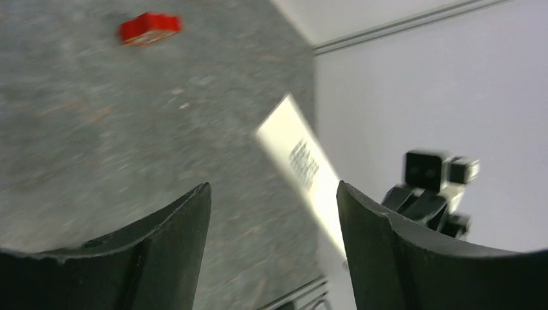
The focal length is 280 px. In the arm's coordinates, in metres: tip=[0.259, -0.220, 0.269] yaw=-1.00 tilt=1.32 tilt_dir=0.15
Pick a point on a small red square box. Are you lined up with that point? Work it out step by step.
Small red square box: pixel (151, 27)
Spot straight below the gripper: (58, 202)
Gap right in the picture ≈ 0.035 m
Gap up in the picture ≈ 0.197 m
Picture right, in the arm's axes = (cos(yaw), sin(yaw)) = (cos(-1.00), sin(-1.00)) = (0.540, -0.841)
Picture up, in the arm's axes = (-sin(yaw), cos(yaw)) = (0.841, 0.540)
Move = gap right · picture right + gap up · picture up = 0.035 · (0.540, -0.841) + 0.197 · (0.841, 0.540) = (0.185, 0.077) m
New position = tip + move = (0.259, -0.220) + (0.185, 0.077) = (0.444, -0.143) m
Length of the move = √(0.185² + 0.077²) = 0.200 m
Lined up (within 0.02 m)? 0.200 ≥ 0.02, so no
